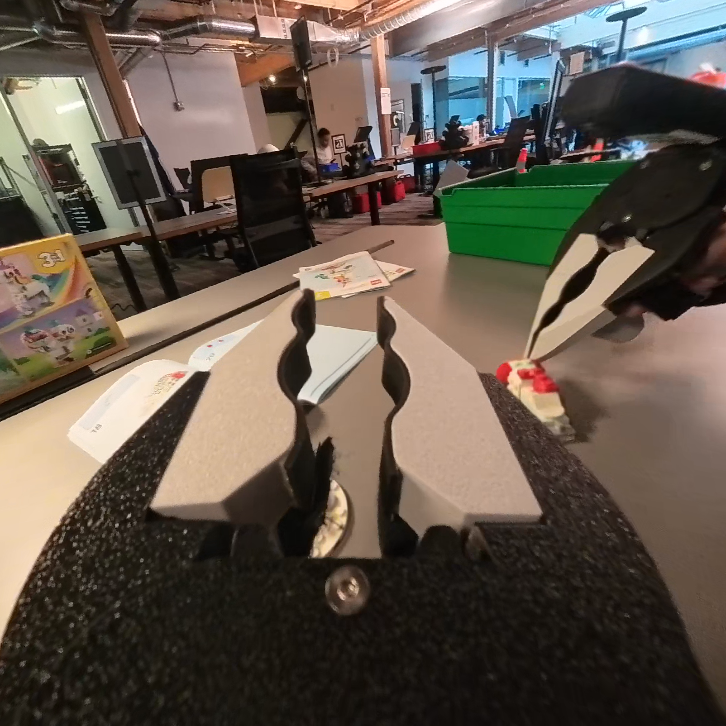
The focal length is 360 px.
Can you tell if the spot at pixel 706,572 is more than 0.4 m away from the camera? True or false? False.
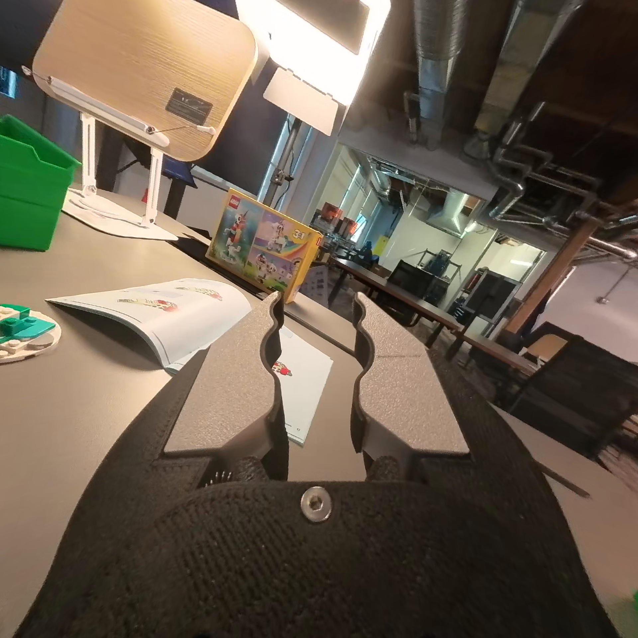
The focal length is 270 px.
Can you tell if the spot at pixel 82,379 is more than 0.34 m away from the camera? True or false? False.
